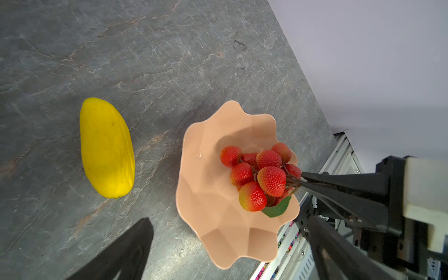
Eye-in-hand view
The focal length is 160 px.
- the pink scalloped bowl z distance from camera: 27.3cm
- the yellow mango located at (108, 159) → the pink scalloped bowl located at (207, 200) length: 15.7cm
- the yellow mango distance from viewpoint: 19.1cm
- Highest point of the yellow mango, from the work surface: 5.0cm
